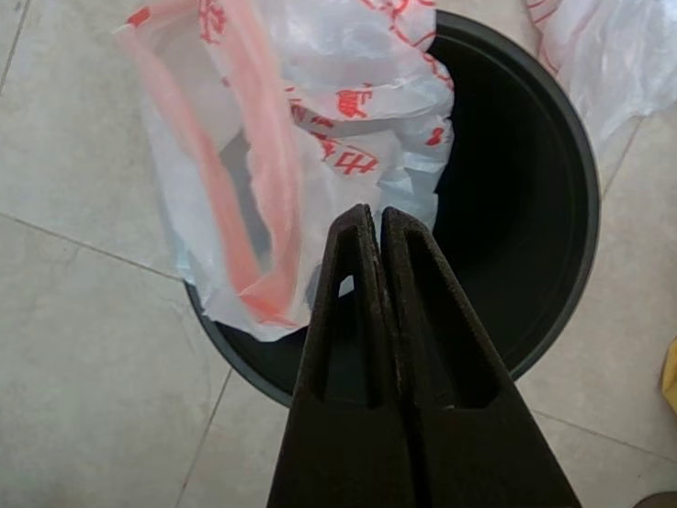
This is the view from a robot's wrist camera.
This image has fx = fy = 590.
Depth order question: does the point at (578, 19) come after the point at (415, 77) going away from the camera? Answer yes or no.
yes
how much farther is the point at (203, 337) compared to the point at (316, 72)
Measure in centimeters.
32.2 centimetres
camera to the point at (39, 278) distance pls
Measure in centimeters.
59.9 centimetres
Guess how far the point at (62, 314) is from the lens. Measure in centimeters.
60.9 centimetres
